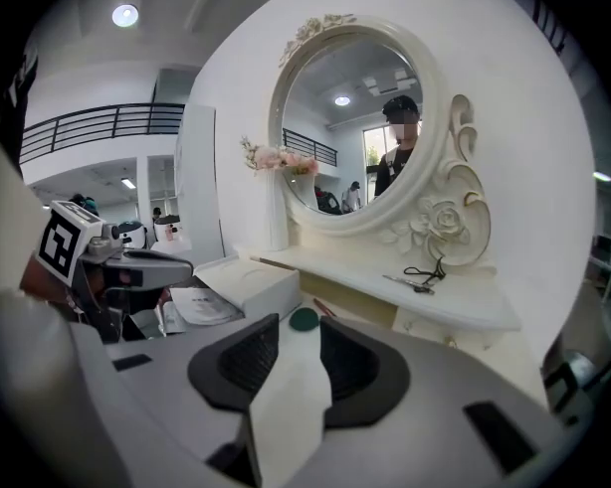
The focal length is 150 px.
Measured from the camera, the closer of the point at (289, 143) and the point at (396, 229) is the point at (396, 229).
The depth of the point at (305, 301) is 12.9 in.
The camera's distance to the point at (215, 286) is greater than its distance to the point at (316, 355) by 2.9 in.
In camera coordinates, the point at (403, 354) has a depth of 2.1 in.
